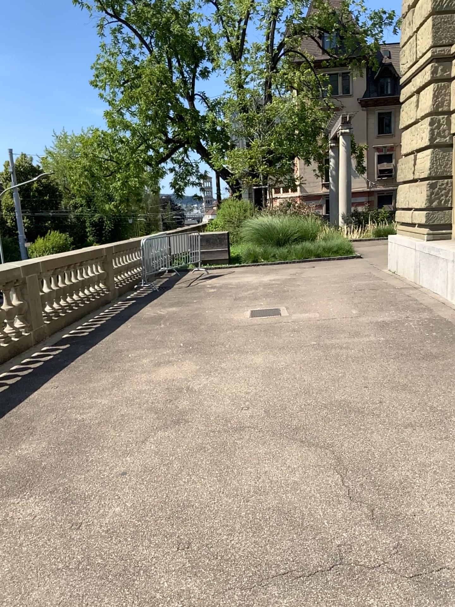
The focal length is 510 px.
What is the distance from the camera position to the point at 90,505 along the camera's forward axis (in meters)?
2.80

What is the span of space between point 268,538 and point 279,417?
1.37 m

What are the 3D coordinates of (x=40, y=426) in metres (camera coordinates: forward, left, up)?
(3.92, 1.44, -1.01)

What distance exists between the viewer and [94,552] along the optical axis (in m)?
2.39

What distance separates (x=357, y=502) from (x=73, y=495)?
62.5 inches

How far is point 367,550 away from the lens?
223 centimetres

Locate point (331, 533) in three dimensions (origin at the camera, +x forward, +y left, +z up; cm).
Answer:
(236, -49, -110)

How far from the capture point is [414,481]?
2.71 metres

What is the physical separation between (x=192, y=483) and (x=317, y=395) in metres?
1.47

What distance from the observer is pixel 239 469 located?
3.02 meters

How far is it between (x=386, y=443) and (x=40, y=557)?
2.04 m

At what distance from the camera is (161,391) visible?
4.45 m

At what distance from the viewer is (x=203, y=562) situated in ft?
7.36

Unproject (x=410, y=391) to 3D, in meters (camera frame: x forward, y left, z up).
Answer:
(3.91, -1.42, -0.73)

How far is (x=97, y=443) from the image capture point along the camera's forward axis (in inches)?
139

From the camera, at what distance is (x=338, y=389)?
412 cm
